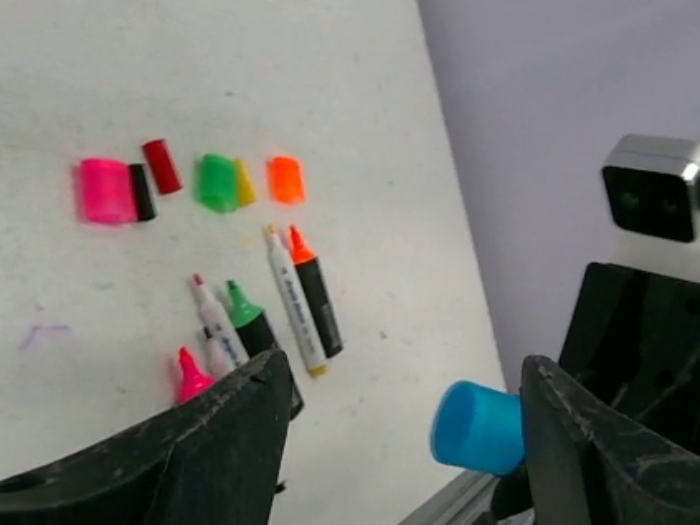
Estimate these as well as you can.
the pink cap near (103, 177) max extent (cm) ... 3
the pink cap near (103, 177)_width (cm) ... 2
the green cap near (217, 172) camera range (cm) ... 41
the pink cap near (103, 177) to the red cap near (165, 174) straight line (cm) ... 5
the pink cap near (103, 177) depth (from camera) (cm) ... 33
